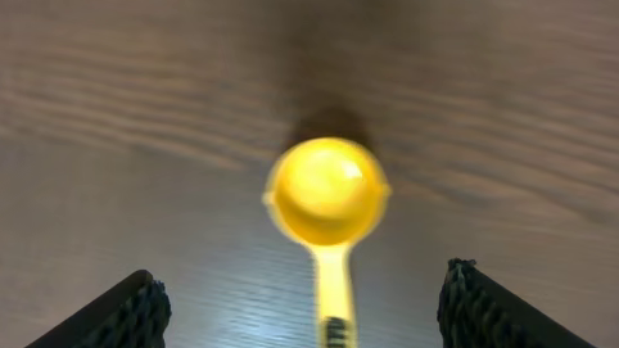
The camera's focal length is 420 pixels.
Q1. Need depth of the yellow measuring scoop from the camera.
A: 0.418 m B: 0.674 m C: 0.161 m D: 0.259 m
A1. D: 0.259 m

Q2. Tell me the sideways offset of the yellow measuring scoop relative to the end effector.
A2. right 0.015 m

